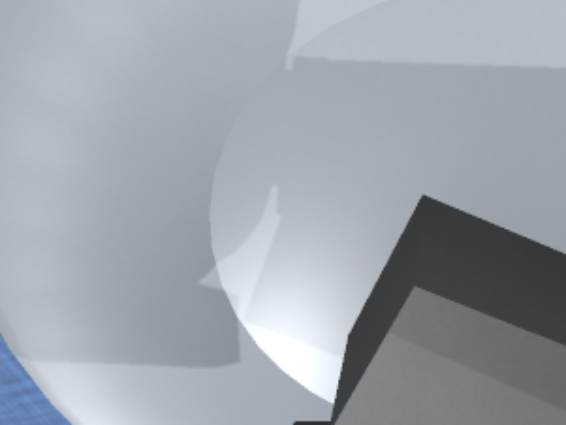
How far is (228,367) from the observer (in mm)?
121

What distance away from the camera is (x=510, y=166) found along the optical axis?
9.1 cm

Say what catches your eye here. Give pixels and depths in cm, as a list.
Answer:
- block (474,352): 8.0 cm
- plate (504,70): 8.4 cm

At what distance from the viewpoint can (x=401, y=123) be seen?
91 millimetres

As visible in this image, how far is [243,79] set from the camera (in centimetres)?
9.3

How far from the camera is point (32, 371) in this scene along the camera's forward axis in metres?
0.115

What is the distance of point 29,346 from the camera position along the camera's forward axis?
0.112 metres

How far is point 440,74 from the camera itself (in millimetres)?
86

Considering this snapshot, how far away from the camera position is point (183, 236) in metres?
0.108
